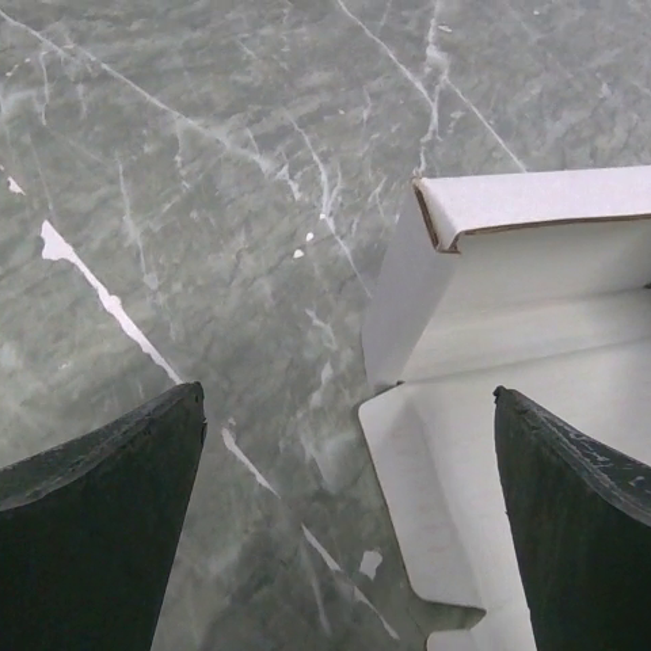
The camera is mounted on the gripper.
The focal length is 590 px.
Q: What distance is the box at pixel x=535, y=292 from the robot's fingertips in inches? Digits only.
A: 3.5
